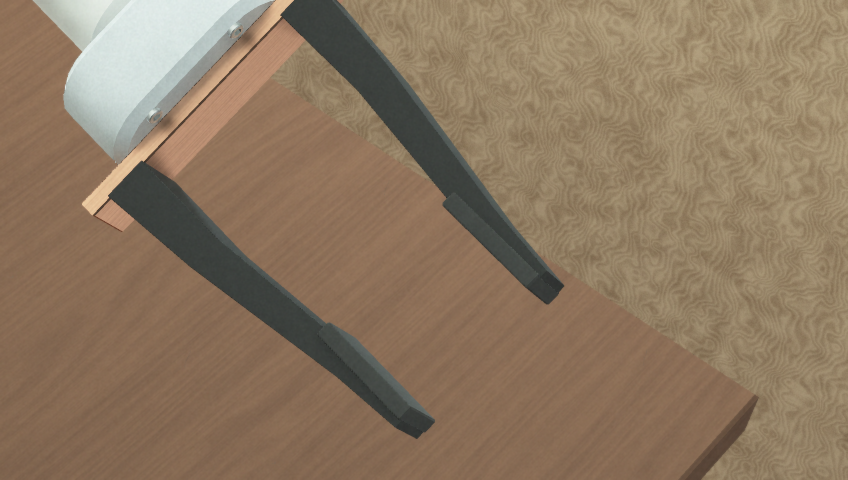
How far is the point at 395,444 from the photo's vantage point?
1.19 meters

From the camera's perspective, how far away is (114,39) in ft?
2.53

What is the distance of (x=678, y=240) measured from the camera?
5.393 ft

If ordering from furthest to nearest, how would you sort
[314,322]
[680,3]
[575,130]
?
[575,130] > [680,3] > [314,322]

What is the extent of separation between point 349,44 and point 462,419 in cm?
47.4

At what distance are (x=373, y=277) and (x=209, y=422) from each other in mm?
123

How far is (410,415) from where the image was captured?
73.3cm

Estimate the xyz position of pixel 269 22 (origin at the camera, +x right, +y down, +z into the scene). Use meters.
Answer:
(-0.045, -0.063, 0.770)

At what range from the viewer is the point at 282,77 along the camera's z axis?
178.4 centimetres

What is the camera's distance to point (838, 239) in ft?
5.13

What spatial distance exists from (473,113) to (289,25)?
36.23 inches

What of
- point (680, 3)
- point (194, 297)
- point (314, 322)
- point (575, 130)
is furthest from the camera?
point (575, 130)

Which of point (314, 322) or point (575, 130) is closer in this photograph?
point (314, 322)

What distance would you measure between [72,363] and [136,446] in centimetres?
5.4

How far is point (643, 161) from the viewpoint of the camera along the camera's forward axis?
162.5cm

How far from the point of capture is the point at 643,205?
5.399ft

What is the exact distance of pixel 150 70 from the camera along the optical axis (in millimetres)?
766

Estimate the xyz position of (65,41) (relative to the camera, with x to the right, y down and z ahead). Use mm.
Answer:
(-180, -100, 1332)

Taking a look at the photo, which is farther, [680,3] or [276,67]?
[680,3]

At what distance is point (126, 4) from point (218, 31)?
1.26 inches

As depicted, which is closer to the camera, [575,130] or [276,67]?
[276,67]

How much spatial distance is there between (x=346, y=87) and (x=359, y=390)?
1.02 meters

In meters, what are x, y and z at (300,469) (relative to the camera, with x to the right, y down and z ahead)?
(-0.055, 0.101, 1.175)
